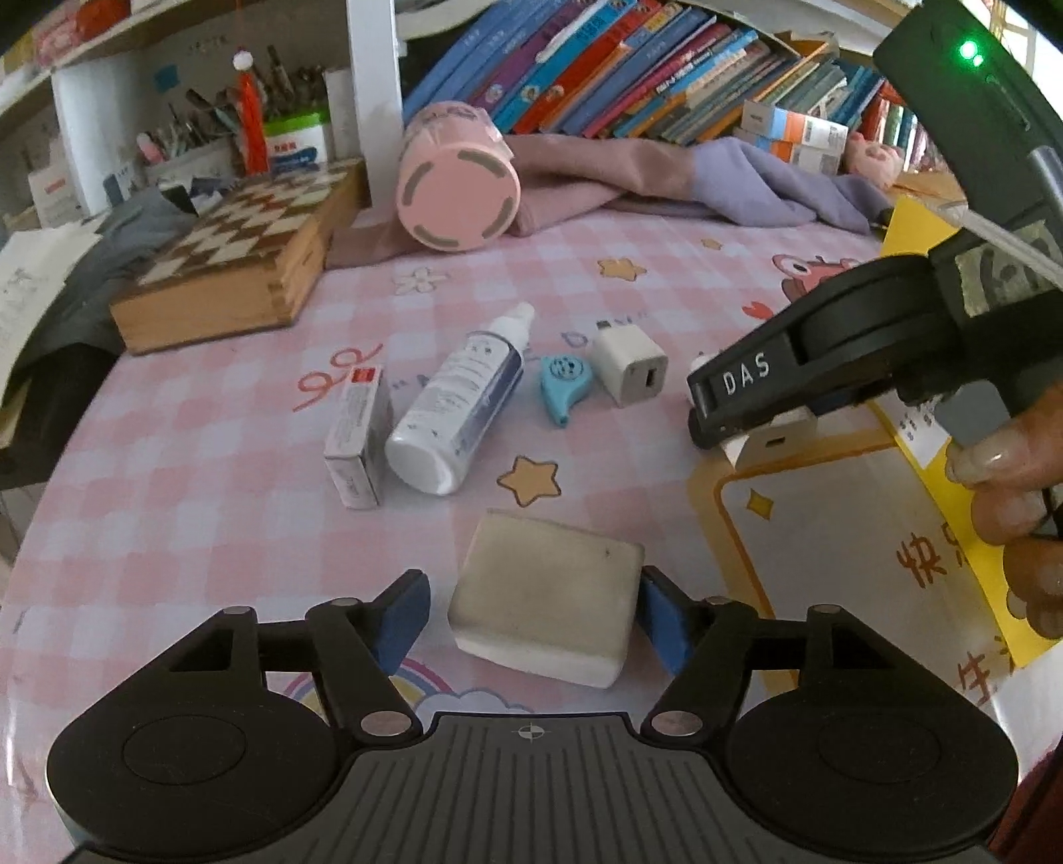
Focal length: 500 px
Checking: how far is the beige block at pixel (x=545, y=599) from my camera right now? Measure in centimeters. 13.2 centimeters
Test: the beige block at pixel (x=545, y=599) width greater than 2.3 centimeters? yes
